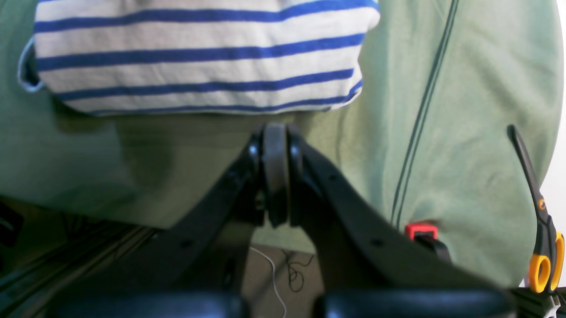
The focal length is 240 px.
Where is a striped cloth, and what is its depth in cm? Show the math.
Location: (140, 56)
Endpoints: (36, 57), (357, 57)
Apparent size = 357 - 36 = 321 px
True size ≈ 18.1 cm
Distance = focal length · true size / apparent size = 240 · 18.1 / 321 = 13.5 cm
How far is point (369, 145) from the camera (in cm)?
21.2
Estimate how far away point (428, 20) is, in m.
0.228
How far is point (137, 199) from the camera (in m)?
0.172
